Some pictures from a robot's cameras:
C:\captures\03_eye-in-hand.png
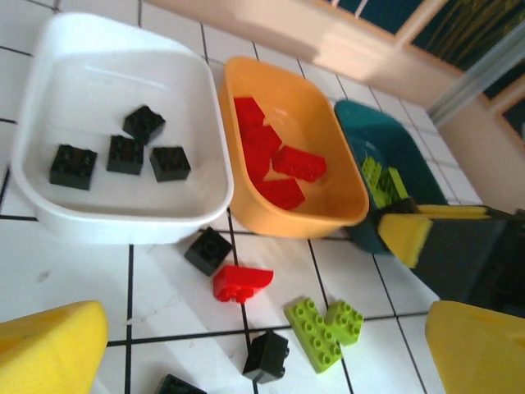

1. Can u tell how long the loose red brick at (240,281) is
around 4.8 cm
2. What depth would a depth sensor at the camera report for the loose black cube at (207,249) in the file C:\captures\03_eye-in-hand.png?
around 29.5 cm
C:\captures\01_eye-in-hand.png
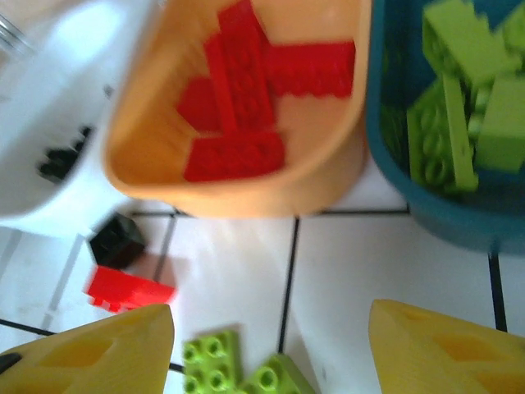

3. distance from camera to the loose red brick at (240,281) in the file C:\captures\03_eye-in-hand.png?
around 27.9 cm
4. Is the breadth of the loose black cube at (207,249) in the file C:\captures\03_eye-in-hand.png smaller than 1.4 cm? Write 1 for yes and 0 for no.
0
